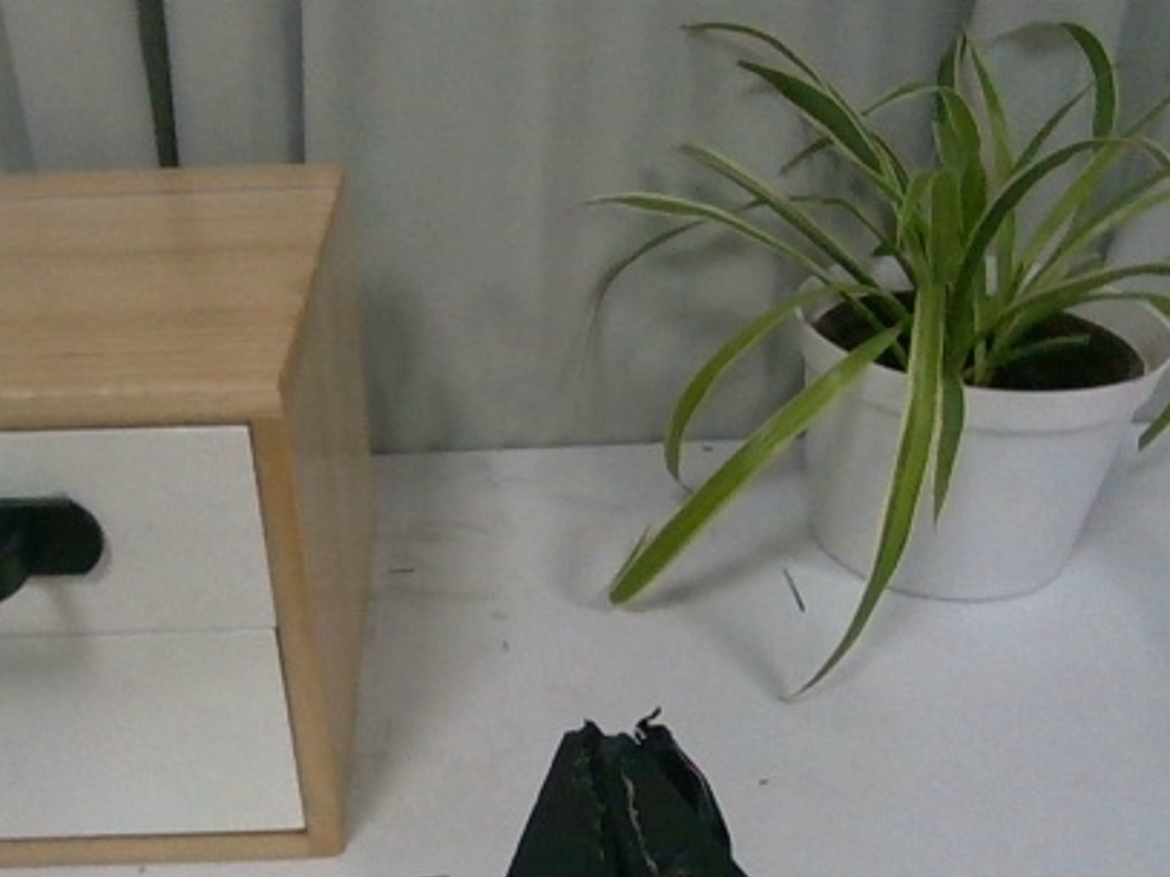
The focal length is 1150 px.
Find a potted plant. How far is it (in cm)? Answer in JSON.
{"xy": [961, 311], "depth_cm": 55.7}
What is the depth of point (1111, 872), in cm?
43.8
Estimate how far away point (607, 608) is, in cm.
59.2
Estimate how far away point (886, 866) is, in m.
0.444
